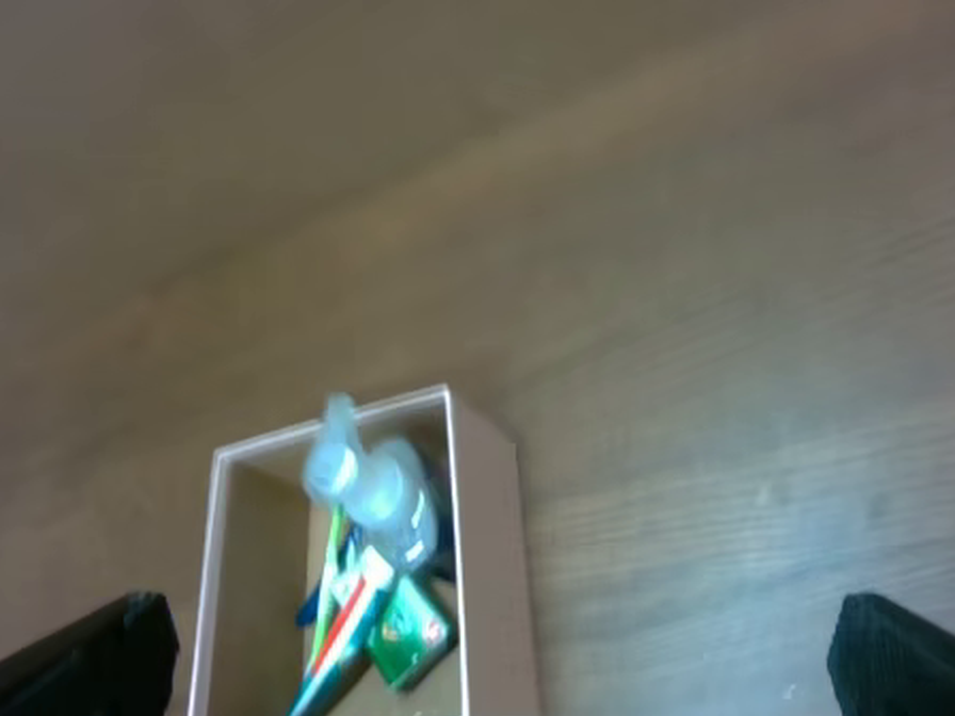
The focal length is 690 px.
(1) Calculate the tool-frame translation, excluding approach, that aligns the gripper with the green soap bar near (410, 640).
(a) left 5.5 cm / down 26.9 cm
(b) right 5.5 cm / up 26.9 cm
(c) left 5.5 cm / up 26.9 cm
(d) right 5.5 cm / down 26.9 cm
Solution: (a)
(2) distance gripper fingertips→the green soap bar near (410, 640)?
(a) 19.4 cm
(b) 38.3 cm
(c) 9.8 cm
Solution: (b)
